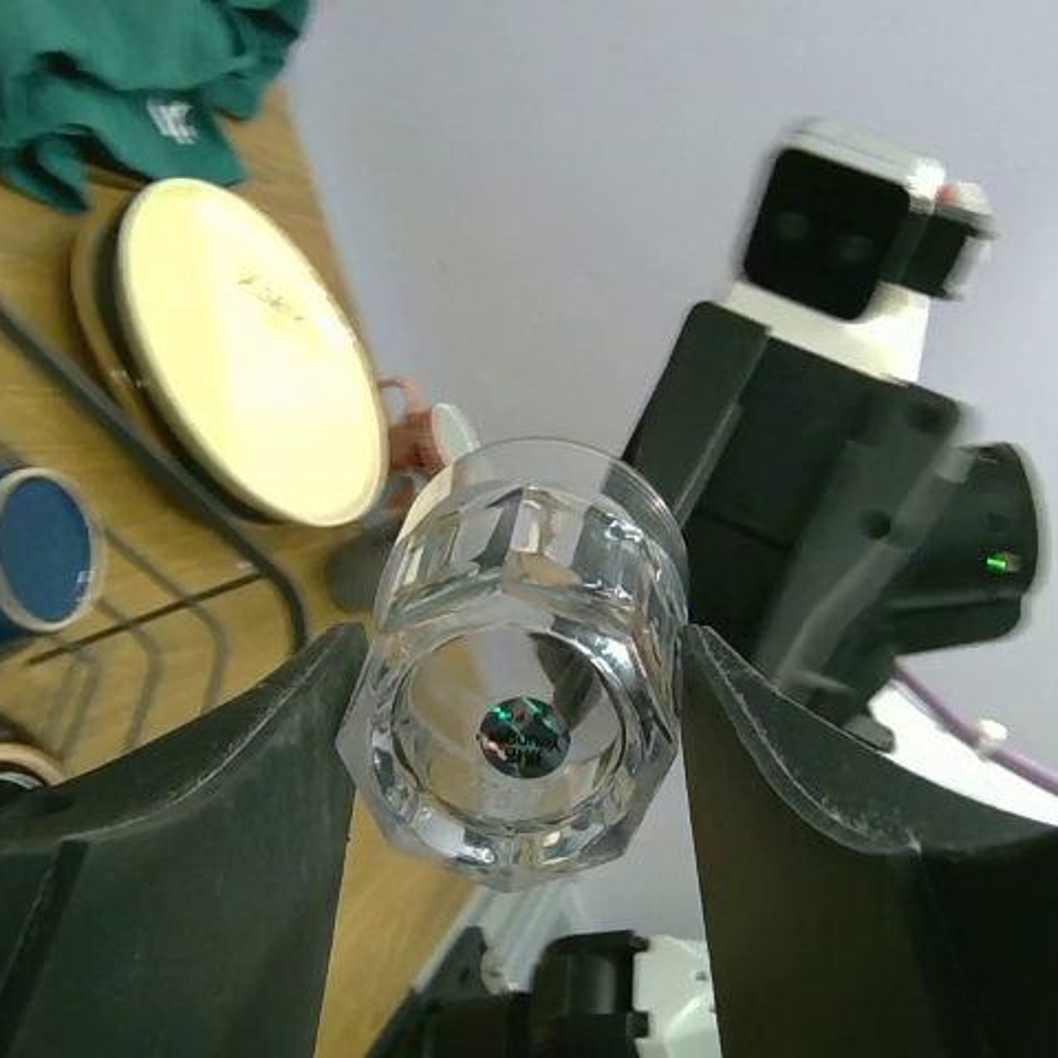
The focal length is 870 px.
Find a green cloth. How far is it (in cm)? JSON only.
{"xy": [62, 87], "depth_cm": 41.1}
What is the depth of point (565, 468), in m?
0.160
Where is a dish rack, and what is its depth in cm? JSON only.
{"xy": [199, 611], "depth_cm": 45.9}
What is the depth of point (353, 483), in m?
0.537
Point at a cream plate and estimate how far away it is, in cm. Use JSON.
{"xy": [254, 369], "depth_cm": 48.6}
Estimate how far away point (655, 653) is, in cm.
13.6
